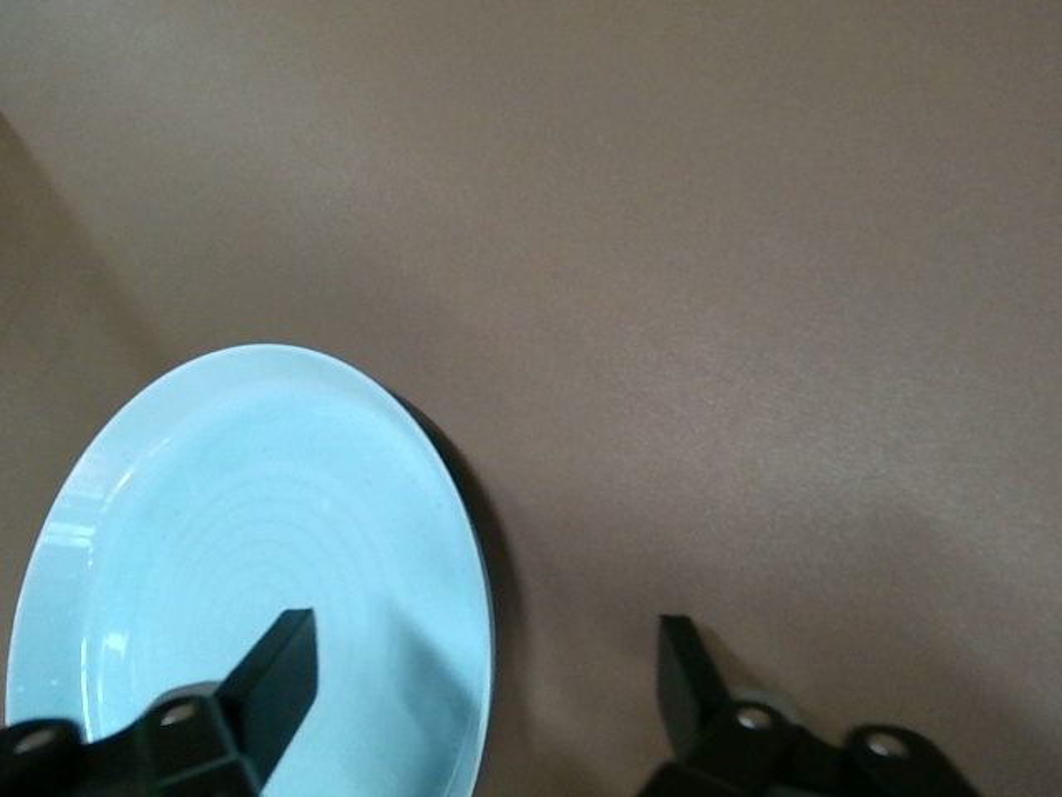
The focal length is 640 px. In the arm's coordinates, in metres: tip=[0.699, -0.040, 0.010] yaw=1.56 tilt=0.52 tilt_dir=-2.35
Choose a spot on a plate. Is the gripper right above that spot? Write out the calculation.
Plate: at (249, 565)
Going straight down, the gripper lands at: (492, 635)
Error right in the picture: about -0.090 m
Error up in the picture: about 0.017 m
Picture right, in the arm's axes = (cos(yaw), sin(yaw)) = (cos(1.56), sin(1.56)) = (0.011, 1.000)
Picture up, in the arm's axes = (-sin(yaw), cos(yaw)) = (-1.000, 0.011)
Move = error right * picture right + error up * picture up = -0.090 * (0.011, 1.000) + 0.017 * (-1.000, 0.011) = (-0.018, -0.090) m
Goal = tip + move = (0.699, -0.040) + (-0.018, -0.090) = (0.681, -0.130) m
Length of the move = sqrt((-0.018)^2 + (-0.090)^2) = 0.092 m
Lined up (within 0.02 m)? 0.092 >= 0.02, so no
